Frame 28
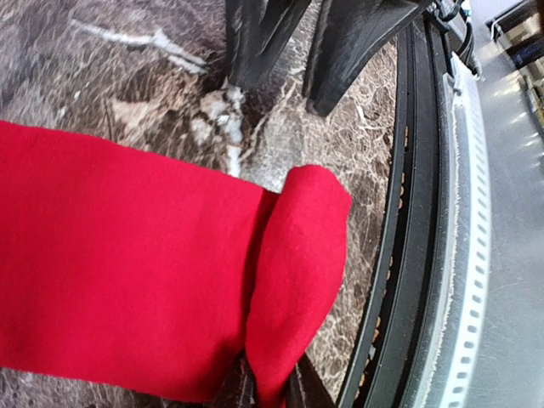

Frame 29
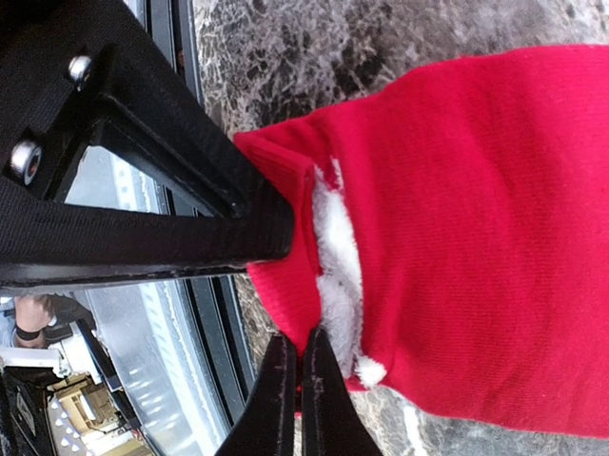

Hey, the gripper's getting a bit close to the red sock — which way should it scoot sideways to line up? Right.
